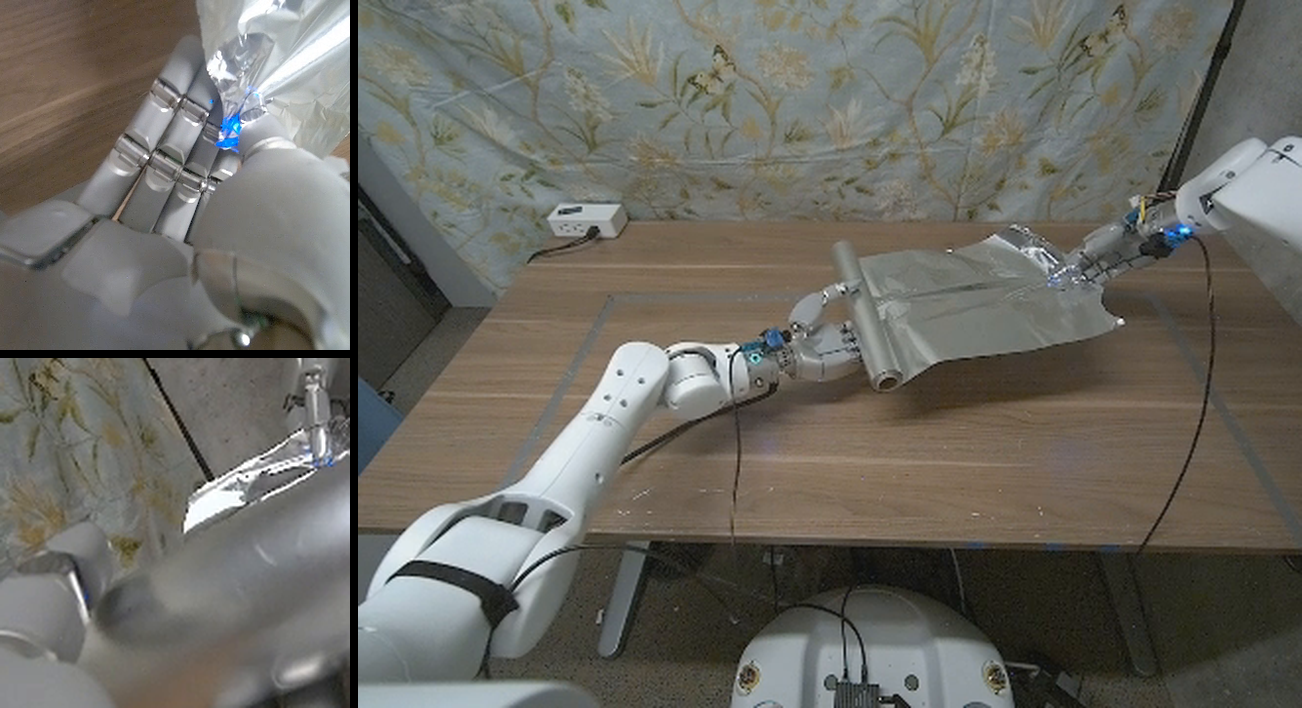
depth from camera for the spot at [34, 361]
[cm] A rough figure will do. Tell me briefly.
Looks like 73 cm.
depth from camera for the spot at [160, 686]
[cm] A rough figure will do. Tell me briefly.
Looks like 11 cm.
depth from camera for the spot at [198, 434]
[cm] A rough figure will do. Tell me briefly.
Looks like 102 cm.
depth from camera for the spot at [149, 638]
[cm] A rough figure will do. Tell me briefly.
Looks like 11 cm.
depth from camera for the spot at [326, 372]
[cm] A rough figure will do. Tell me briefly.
Looks like 46 cm.
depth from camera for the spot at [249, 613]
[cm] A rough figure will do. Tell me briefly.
Looks like 10 cm.
